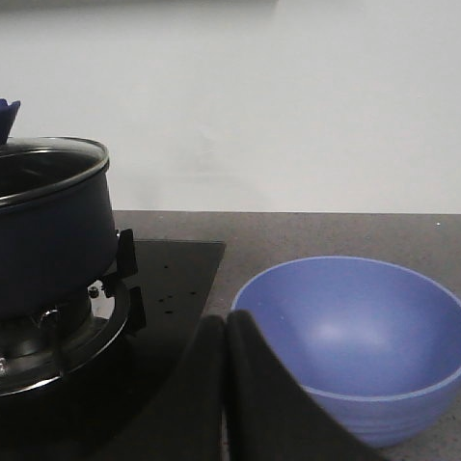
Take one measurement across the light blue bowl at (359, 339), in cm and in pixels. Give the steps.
Actual size ≈ 14.6 cm
Edge pixels: (296, 259), (446, 409)
Size in the image = √((446 − 296)² + (409 − 259)²) = 212 px
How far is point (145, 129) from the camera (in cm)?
61.8
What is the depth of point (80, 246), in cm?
34.7
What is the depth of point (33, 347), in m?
0.375
